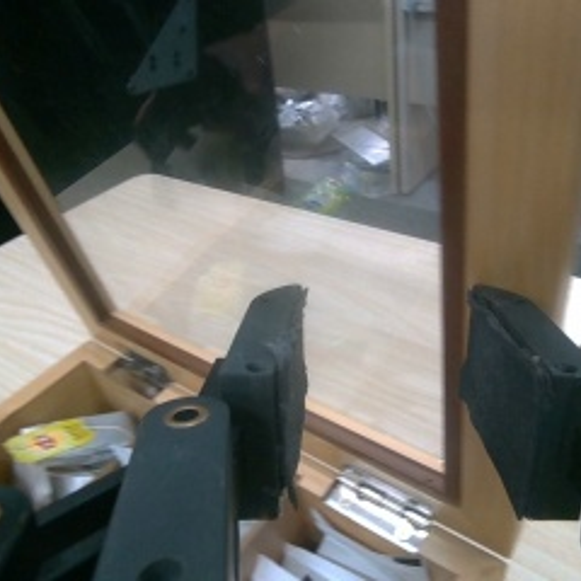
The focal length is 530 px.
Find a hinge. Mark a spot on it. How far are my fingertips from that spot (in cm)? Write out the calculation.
Where the fingertips would meet: at (379, 321), depth ≈ 11.2 cm
Hinge: at (371, 502), depth ≈ 19.2 cm
Ahead = object depth - fingertip depth = 19.2 - 11.2 = 8.0 cm
Right of the fingertips ≈ 0.3 cm
Down from the fingertips ≈ 7.1 cm
Total distance = sqrt(ahead^2 + right^2 + down^2) = sqrt(8.0^2 + 0.3^2 + 7.1^2) = 10.7 cm
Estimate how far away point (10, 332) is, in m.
0.408
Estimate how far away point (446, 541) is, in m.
0.178
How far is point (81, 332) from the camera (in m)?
0.400
